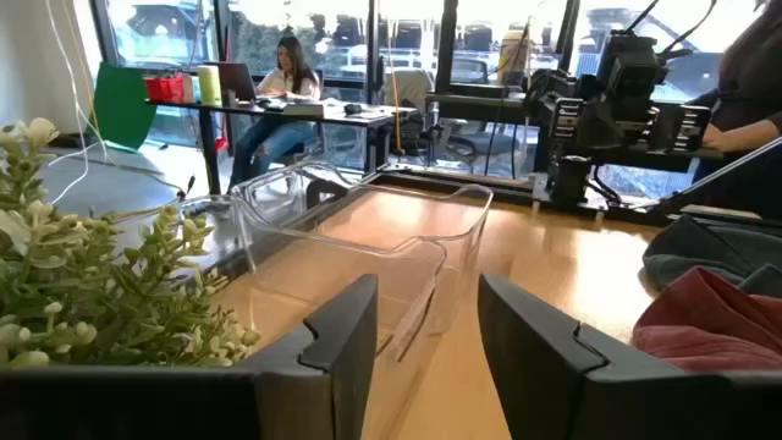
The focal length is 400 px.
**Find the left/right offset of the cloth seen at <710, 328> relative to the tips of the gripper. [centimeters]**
right: 26.6

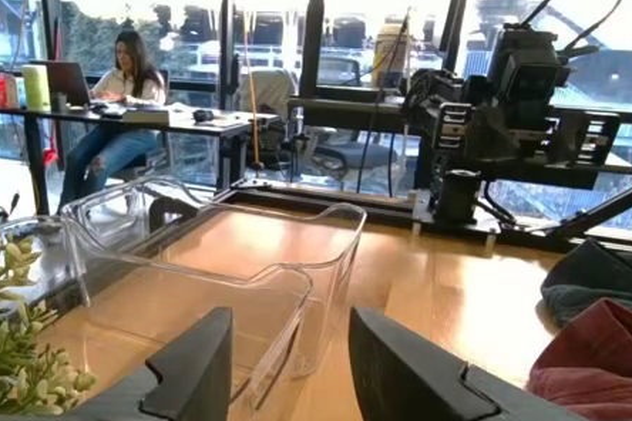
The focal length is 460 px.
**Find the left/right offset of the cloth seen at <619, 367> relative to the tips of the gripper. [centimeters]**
right: 25.5

